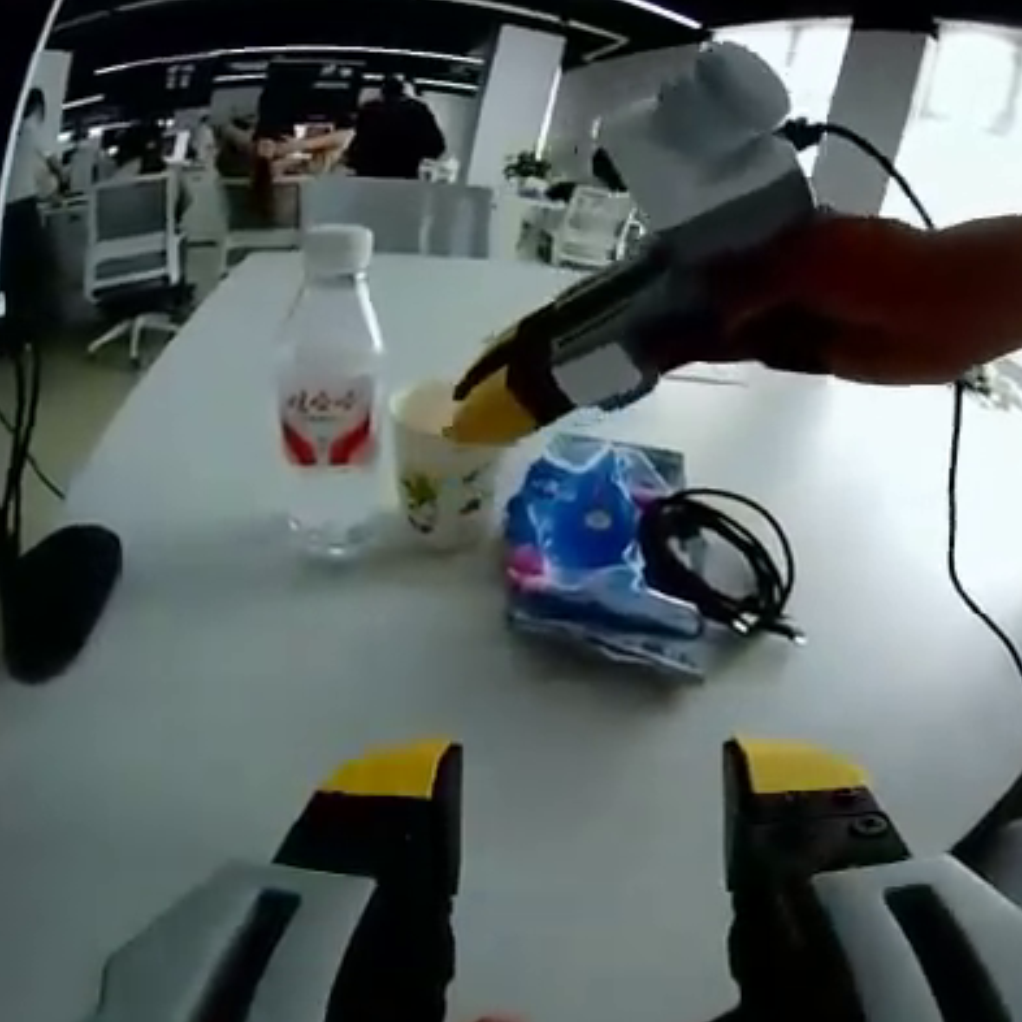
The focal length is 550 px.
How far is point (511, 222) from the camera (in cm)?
315.2
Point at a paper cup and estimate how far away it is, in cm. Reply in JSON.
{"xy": [448, 482], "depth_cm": 27.6}
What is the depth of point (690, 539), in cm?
35.4
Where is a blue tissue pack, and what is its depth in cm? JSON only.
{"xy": [581, 589], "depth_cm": 26.4}
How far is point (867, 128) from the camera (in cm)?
241.2
